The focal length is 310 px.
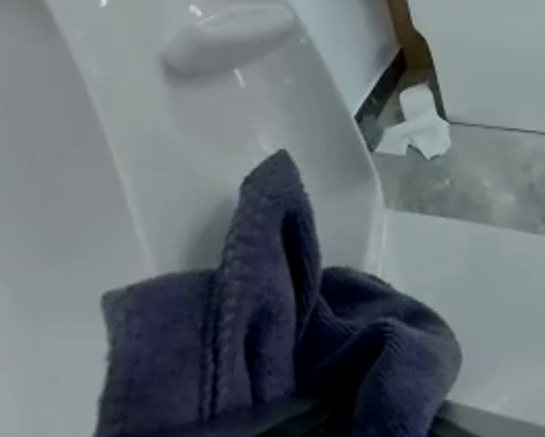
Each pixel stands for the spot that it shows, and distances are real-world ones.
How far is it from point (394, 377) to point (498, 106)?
85.0 cm

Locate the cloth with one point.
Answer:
(316,336)

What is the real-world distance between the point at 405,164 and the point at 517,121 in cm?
32.7

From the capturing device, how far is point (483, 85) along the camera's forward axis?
63.3 cm

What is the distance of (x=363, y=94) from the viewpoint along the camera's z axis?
0.907 meters

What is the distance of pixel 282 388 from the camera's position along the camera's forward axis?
0.097m

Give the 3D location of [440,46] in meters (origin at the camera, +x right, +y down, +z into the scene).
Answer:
(0.380, -0.433, 0.636)

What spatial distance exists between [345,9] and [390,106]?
1.143ft

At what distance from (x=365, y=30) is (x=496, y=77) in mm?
444

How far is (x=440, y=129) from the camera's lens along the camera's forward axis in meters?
0.753

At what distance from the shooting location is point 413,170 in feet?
2.456

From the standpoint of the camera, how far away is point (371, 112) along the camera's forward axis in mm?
941

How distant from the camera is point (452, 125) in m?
0.780

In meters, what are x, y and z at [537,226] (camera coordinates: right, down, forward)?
(0.522, 0.009, 0.477)

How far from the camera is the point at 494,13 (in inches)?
19.07
